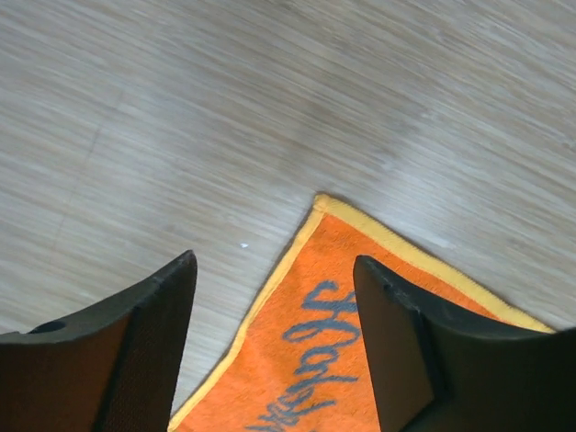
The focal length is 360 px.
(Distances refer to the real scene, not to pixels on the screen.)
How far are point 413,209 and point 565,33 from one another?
110mm

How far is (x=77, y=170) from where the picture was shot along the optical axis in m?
0.210

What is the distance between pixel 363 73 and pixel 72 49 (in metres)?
0.151

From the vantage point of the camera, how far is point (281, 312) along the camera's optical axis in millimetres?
243

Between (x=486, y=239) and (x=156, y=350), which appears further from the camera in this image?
(x=486, y=239)

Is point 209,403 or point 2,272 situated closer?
point 2,272

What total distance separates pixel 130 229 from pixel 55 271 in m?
0.066

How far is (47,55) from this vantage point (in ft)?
0.612

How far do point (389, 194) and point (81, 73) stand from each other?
18.1 cm

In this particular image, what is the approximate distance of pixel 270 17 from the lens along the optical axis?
0.176 m

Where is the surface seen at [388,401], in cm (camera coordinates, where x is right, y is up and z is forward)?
(3.0, -5.5, 10.5)

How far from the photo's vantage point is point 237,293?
0.784 ft

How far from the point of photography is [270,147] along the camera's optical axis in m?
0.201

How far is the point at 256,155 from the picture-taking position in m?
0.203

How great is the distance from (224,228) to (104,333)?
0.497 ft

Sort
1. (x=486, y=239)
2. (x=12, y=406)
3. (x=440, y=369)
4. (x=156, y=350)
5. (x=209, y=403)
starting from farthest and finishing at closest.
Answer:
(x=209, y=403), (x=486, y=239), (x=156, y=350), (x=440, y=369), (x=12, y=406)

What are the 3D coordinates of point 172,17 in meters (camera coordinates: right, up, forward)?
(-0.057, 0.099, 0.178)

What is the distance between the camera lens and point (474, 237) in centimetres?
21.7

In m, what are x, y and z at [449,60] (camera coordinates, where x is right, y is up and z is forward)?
(0.081, 0.078, 0.180)

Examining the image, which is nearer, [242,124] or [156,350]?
[156,350]

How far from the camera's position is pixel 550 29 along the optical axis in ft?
0.569

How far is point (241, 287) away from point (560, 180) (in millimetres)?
199

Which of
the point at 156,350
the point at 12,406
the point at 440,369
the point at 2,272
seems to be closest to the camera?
the point at 12,406
